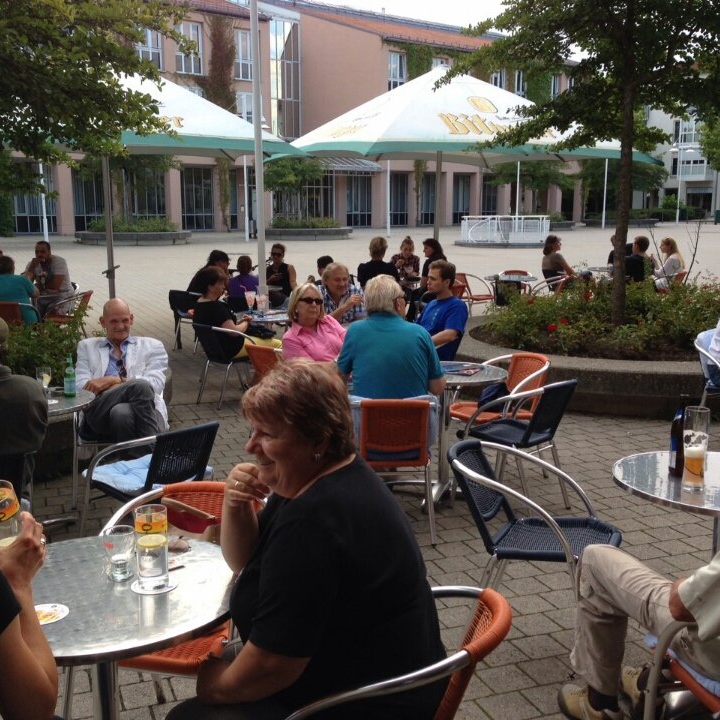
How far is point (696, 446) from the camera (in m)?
3.453
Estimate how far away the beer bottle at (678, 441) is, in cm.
350.0
